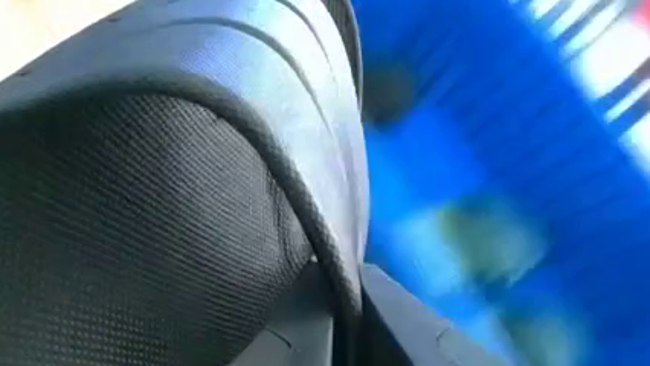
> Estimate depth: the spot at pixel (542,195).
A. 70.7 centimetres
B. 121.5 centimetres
A
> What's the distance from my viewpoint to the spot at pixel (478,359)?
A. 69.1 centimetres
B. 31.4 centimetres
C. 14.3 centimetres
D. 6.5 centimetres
D
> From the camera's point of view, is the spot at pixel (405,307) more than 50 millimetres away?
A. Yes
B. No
A
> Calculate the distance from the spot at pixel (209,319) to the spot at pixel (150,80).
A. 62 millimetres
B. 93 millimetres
B
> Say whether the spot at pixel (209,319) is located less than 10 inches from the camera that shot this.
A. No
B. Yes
B
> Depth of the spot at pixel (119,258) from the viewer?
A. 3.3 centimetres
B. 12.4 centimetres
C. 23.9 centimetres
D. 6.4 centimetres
B
